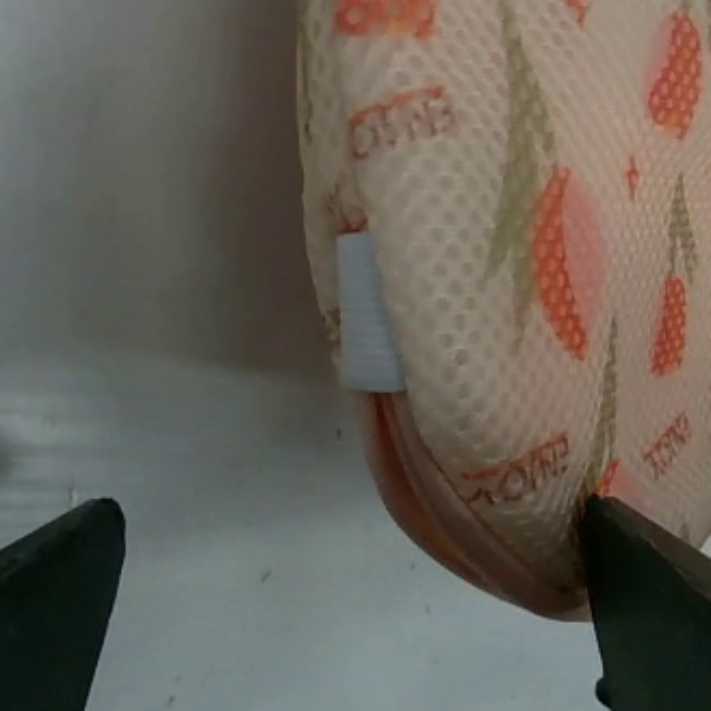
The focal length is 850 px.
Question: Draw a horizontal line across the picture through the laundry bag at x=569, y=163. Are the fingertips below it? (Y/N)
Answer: Y.

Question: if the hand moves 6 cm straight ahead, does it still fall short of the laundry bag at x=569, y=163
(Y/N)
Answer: N

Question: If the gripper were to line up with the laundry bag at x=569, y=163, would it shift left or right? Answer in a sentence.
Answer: Measured against the claw, the laundry bag at x=569, y=163 lies right.

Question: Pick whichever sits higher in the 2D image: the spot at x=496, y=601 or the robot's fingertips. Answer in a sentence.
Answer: In the 2D image, the robot's fingertips appear higher than the spot at x=496, y=601.

